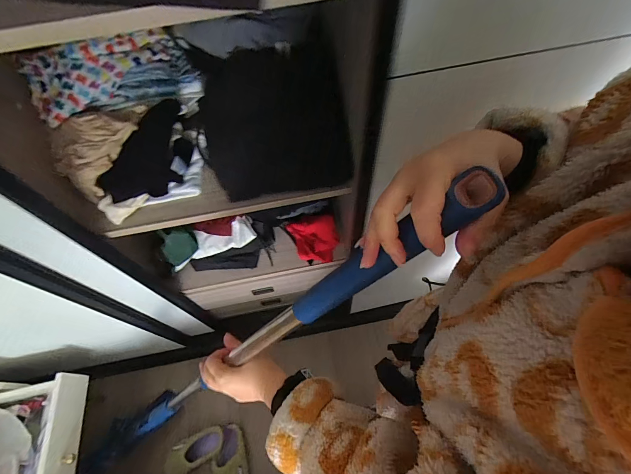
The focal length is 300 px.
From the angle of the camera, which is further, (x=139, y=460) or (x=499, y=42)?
(x=139, y=460)

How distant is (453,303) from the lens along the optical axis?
0.311 m

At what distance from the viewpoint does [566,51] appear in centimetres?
35.3

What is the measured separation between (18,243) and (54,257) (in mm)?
65

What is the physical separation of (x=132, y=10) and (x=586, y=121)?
1.472 feet

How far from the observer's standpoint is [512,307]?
0.656ft

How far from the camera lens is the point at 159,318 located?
3.295 feet

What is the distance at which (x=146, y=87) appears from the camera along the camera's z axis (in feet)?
2.278

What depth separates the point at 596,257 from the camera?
6.20 inches

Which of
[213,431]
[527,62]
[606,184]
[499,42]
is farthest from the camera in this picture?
[213,431]

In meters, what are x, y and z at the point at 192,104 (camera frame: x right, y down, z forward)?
(-0.309, -0.331, 0.762)

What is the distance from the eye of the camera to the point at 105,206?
63.3cm

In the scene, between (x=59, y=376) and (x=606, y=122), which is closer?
(x=606, y=122)

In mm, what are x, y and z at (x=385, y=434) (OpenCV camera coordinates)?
(68, 190, 293)

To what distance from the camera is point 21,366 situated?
3.372 feet

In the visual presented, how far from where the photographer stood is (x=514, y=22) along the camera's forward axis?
0.309 metres

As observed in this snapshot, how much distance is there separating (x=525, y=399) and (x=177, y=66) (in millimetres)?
914

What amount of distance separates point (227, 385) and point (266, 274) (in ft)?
1.871

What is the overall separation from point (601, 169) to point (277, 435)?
0.401 metres

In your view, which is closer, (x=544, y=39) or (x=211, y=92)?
(x=544, y=39)

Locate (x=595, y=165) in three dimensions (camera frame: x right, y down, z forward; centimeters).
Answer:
(20.3, -5.2, 22.1)

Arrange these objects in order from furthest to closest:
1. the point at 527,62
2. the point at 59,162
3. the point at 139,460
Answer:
1. the point at 139,460
2. the point at 59,162
3. the point at 527,62
